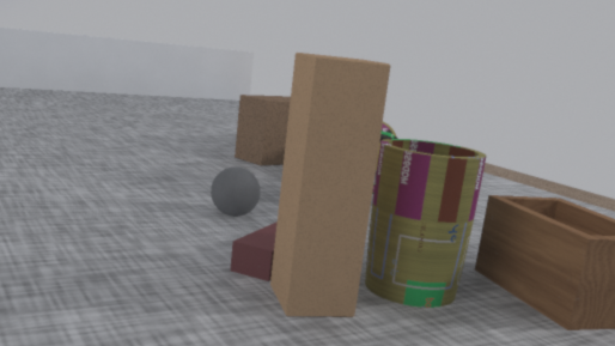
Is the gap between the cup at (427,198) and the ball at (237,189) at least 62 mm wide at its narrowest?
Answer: yes
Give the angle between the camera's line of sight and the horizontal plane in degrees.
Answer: about 11 deg
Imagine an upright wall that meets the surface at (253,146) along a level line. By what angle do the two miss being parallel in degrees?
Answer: about 0 deg
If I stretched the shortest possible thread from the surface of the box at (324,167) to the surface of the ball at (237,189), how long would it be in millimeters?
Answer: about 132 mm
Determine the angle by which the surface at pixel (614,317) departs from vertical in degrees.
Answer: about 0 deg
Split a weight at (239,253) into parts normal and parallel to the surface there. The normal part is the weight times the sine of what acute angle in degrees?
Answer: about 0 deg
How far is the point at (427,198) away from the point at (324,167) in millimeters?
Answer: about 70 mm
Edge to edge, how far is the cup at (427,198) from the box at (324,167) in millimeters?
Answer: about 20 mm
